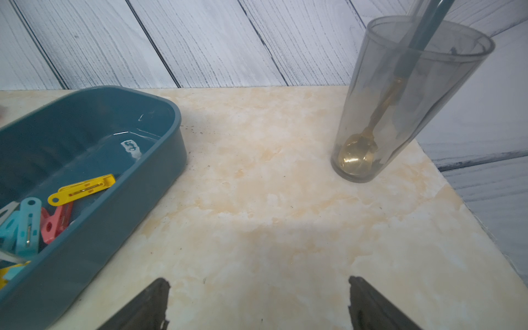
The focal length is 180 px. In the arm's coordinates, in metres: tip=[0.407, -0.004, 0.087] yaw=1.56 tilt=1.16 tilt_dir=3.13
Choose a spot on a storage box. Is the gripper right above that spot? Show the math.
Storage box: pixel (128, 205)
Going straight down, the gripper lands at: (261, 301)
Error right in the picture ≈ -0.123 m
Error up in the picture ≈ 0.064 m
Picture right, in the arm's axes = (cos(yaw), sin(yaw)) = (cos(1.56), sin(1.56)) = (0.011, 1.000)
Picture up, in the arm's axes = (-sin(yaw), cos(yaw)) = (-1.000, 0.011)
Move = error right * picture right + error up * picture up = -0.123 * (0.011, 1.000) + 0.064 * (-1.000, 0.011) = (-0.065, -0.122) m
Goal = tip + move = (0.407, -0.004) + (-0.065, -0.122) = (0.342, -0.126) m
Length of the move = sqrt((-0.065)^2 + (-0.122)^2) = 0.138 m
Lined up (within 0.02 m)? 0.138 >= 0.02, so no
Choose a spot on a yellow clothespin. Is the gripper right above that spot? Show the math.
Yellow clothespin: pixel (81, 188)
Going straight down, the gripper lands at: (261, 301)
Error right in the picture ≈ -0.206 m
Error up in the picture ≈ 0.098 m
Picture right, in the arm's axes = (cos(yaw), sin(yaw)) = (cos(1.56), sin(1.56)) = (0.011, 1.000)
Picture up, in the arm's axes = (-sin(yaw), cos(yaw)) = (-1.000, 0.011)
Move = error right * picture right + error up * picture up = -0.206 * (0.011, 1.000) + 0.098 * (-1.000, 0.011) = (-0.100, -0.205) m
Goal = tip + move = (0.407, -0.004) + (-0.100, -0.205) = (0.307, -0.209) m
Length of the move = sqrt((-0.100)^2 + (-0.205)^2) = 0.228 m
Lined up (within 0.02 m)? 0.228 >= 0.02, so no
